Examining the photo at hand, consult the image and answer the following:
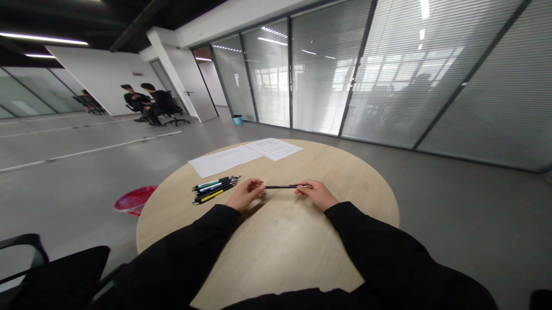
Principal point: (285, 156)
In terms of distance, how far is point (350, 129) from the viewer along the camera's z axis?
2.795m

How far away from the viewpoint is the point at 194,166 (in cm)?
63.6

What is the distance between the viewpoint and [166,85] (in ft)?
19.894

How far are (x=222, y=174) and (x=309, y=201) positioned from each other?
0.377 meters

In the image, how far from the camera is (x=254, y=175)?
566 mm

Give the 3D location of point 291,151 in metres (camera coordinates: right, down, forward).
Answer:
(0.032, -0.033, 0.753)

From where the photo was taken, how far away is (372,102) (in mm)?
4435

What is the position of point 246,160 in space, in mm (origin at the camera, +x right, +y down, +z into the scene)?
(-192, 29, 676)

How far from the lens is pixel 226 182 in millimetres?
515

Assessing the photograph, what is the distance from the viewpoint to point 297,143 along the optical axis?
861 millimetres

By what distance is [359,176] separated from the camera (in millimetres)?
544

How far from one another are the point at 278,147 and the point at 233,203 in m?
0.500

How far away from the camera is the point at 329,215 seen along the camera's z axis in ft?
1.164

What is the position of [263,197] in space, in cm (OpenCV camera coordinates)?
(-7.5, 18.4, 45.1)
